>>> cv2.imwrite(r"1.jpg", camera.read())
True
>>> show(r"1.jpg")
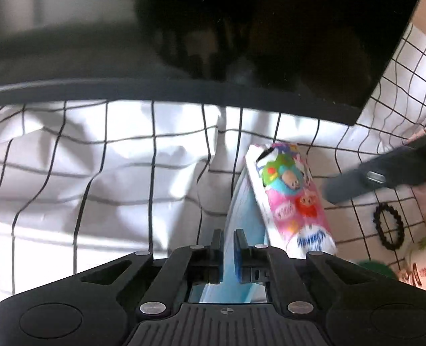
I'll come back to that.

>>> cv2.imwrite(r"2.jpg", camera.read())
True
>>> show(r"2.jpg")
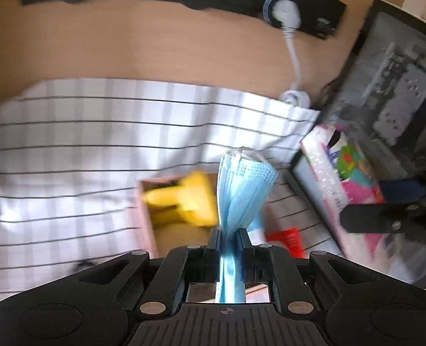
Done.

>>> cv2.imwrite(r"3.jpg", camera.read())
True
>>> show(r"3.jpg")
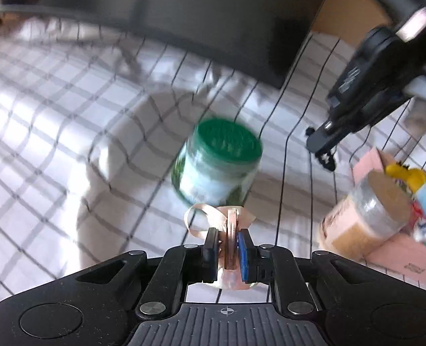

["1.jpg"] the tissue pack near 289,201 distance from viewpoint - 18.3 cm
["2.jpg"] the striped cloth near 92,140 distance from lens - 34.6 cm
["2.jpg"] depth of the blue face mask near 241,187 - 15.2 cm
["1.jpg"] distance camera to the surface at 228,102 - 15.8 cm
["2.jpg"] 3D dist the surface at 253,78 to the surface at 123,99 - 21.5 cm
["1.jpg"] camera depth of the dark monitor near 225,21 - 11.7 cm
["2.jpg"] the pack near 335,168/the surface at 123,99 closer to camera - The surface at 123,99
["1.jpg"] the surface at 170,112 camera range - 21.2 cm
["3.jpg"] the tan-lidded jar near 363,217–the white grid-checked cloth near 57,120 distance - 34.1 cm
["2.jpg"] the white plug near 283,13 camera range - 27.5 cm
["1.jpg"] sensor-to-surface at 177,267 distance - 8.3 cm
